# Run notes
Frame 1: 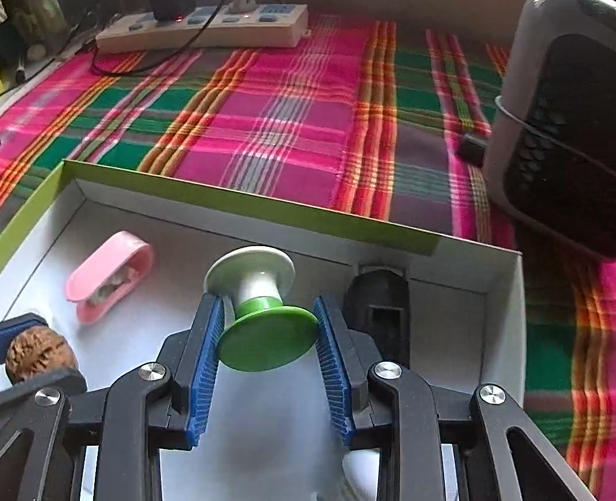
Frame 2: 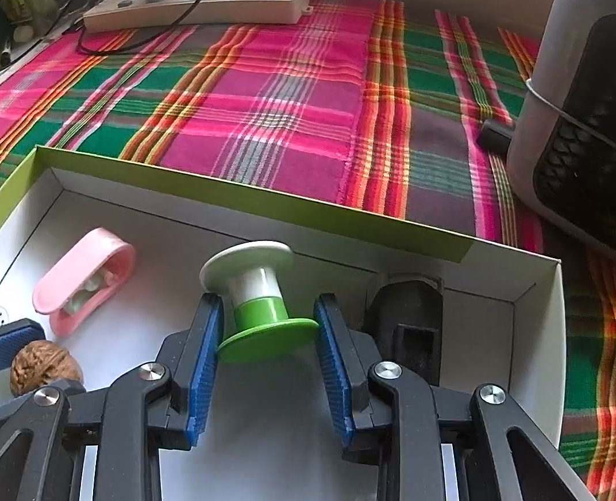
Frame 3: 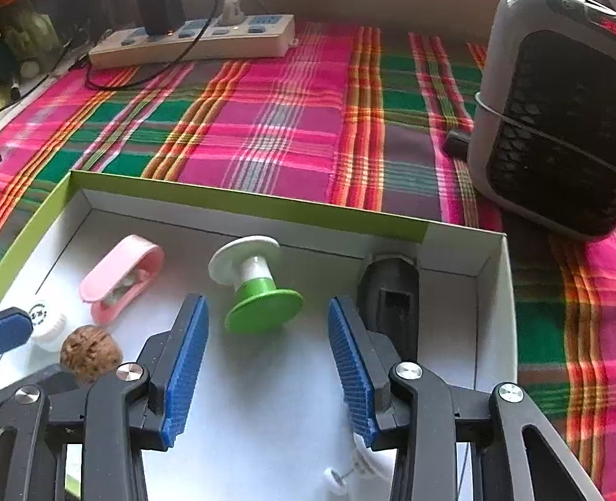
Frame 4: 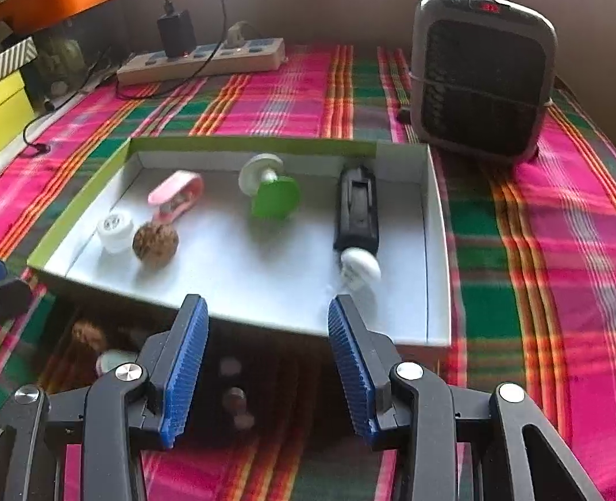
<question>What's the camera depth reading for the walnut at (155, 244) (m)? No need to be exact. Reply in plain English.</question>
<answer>I'd estimate 0.20 m.</answer>
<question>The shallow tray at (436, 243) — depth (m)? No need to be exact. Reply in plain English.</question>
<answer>That's 0.19 m.</answer>
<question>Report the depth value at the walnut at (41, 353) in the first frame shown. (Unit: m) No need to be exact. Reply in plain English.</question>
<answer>0.10 m from the camera.</answer>
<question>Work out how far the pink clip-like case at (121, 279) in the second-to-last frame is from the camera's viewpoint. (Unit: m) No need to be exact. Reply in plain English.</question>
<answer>I'd say 0.15 m.</answer>
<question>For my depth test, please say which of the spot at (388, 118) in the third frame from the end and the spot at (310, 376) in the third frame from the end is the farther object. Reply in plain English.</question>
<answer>My answer is the spot at (388, 118) in the third frame from the end.</answer>
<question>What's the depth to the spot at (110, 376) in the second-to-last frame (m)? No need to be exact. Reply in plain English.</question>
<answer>Approximately 0.07 m.</answer>
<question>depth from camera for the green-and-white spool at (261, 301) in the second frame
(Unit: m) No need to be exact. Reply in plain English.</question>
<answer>0.11 m.</answer>
